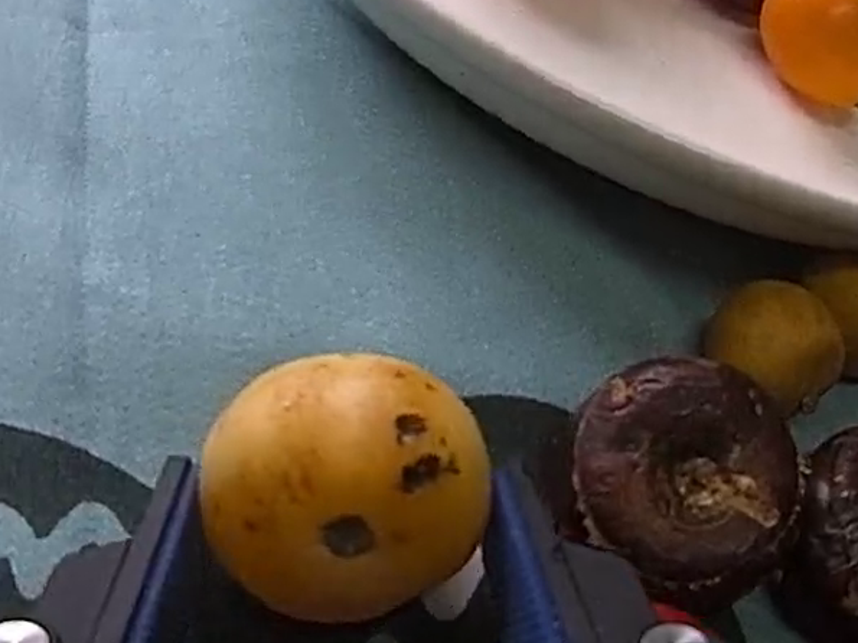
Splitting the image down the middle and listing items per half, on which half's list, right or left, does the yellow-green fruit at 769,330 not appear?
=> left
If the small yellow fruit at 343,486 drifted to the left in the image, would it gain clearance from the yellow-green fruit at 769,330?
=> yes
